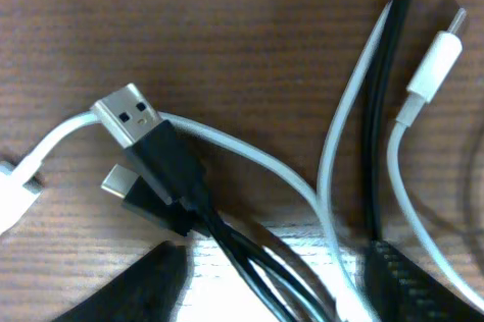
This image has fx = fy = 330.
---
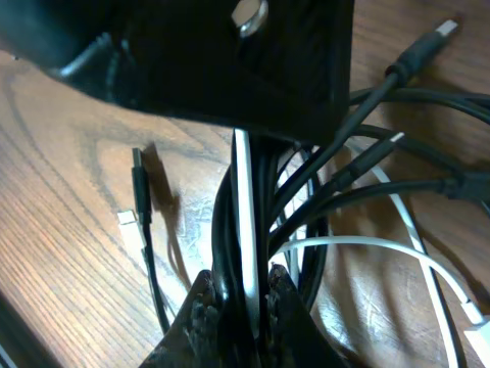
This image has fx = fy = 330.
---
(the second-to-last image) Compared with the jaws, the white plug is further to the left in the image.
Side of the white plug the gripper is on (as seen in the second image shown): left
